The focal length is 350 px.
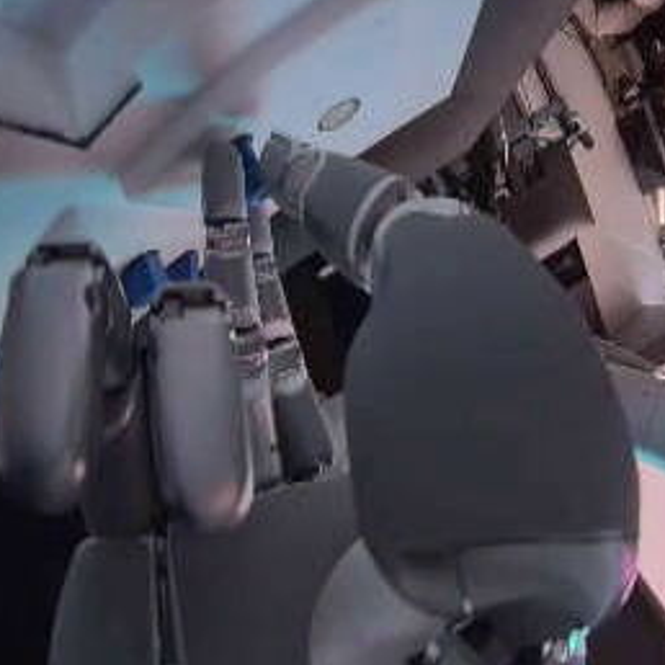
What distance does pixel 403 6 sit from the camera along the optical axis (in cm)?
9.9

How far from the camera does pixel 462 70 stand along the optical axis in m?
0.190

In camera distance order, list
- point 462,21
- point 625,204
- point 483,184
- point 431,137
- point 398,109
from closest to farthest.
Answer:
point 462,21 → point 398,109 → point 431,137 → point 483,184 → point 625,204

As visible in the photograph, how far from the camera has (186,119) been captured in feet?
0.309

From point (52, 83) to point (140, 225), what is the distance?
4.12 inches

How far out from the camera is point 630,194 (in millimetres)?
2139

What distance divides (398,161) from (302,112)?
237mm

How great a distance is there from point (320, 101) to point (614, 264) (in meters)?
3.211

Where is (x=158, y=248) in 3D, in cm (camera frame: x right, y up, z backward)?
(-9.1, 3.3, -16.5)

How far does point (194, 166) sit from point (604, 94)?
333.9cm

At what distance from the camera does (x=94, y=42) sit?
0.132 feet

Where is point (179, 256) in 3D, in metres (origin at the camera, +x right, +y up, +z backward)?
(-0.091, 0.034, -0.191)

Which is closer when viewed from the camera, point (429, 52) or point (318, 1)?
point (318, 1)

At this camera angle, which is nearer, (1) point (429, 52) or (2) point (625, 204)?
(1) point (429, 52)

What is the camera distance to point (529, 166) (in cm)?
127.6

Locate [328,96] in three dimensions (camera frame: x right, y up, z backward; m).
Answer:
(-0.002, 0.077, -0.127)

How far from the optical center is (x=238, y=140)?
0.379 feet

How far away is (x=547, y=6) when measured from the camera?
0.490ft

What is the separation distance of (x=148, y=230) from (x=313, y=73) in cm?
9.5

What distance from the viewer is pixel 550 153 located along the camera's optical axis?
1219mm

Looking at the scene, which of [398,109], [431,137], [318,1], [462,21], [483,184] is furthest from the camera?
[483,184]

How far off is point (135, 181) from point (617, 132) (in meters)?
3.367

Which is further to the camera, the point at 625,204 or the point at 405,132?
the point at 625,204
